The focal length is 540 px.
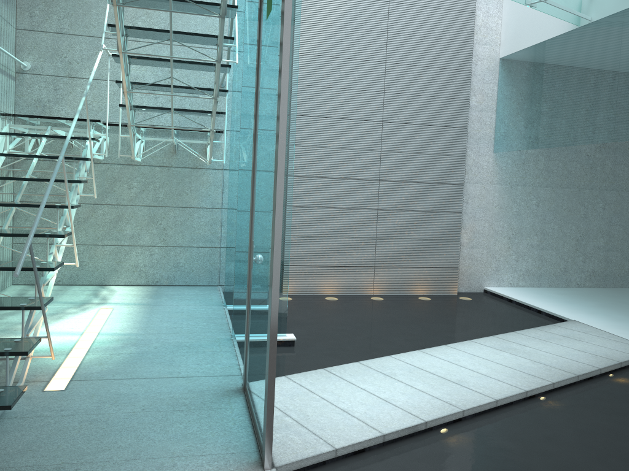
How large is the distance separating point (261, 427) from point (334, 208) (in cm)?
364

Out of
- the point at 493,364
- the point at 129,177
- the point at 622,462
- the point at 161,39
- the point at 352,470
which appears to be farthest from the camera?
the point at 129,177

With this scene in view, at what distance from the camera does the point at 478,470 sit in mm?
2277

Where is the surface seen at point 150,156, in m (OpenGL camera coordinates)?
(-1.63, 0.61, -5.43)

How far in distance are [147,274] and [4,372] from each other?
2552 mm

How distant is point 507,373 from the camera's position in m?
3.34

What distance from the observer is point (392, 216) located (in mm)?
5858

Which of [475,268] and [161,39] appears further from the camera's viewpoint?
[475,268]

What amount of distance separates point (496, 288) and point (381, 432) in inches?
168

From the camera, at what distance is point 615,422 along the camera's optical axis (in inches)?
112

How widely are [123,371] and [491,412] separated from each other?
2.03m

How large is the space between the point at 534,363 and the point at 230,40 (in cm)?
300

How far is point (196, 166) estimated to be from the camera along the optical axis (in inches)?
218

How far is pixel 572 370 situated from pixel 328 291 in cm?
275

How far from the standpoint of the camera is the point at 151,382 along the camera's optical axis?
2.92 meters

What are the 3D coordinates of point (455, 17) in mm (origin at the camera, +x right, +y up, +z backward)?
(1522, 2153, -5877)

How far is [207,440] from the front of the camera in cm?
230

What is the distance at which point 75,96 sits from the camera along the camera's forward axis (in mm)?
5242

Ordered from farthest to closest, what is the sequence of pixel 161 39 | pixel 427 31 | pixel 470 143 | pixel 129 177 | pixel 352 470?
pixel 470 143 → pixel 427 31 → pixel 129 177 → pixel 161 39 → pixel 352 470

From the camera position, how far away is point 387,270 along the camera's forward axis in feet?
19.3

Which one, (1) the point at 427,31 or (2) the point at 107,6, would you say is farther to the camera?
(1) the point at 427,31

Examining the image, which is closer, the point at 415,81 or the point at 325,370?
the point at 325,370

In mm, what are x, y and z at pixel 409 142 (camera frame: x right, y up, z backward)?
(1019, 796, -5843)
